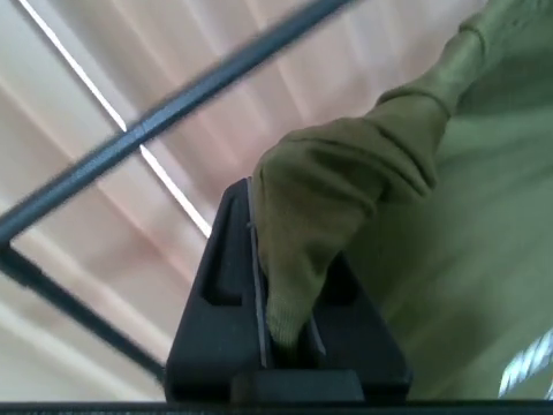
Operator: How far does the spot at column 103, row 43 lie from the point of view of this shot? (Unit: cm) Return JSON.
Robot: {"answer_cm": 47.5}
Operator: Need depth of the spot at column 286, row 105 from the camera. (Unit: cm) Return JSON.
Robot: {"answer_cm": 62.8}
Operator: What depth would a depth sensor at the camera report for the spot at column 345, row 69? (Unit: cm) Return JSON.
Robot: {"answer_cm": 62.9}
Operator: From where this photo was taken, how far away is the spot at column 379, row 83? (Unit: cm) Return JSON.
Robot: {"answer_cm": 67.2}
